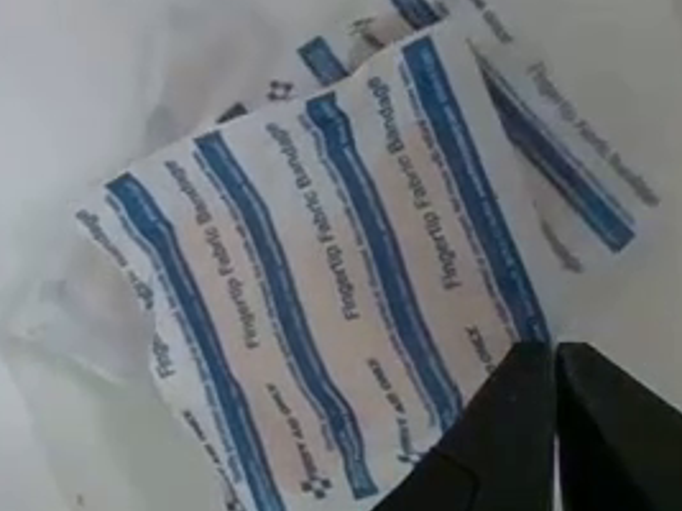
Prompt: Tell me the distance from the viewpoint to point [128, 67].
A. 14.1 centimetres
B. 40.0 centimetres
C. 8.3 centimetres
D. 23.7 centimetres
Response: A

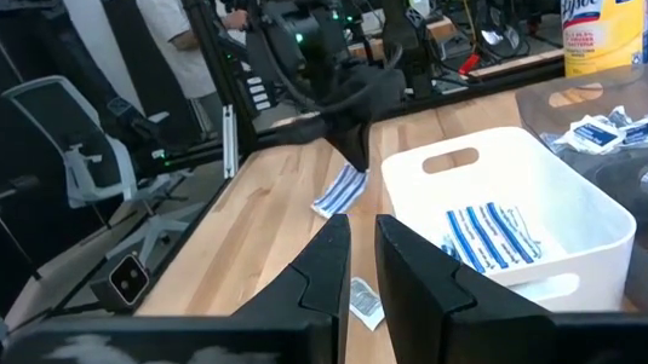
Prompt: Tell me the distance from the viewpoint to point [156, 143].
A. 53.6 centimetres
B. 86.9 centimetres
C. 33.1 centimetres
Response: B

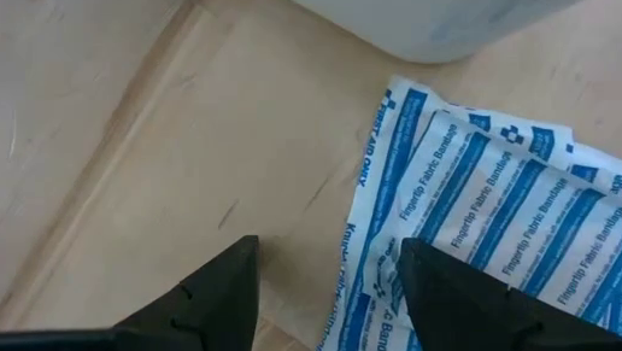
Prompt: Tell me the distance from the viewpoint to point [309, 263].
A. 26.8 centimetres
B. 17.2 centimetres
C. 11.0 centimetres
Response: C

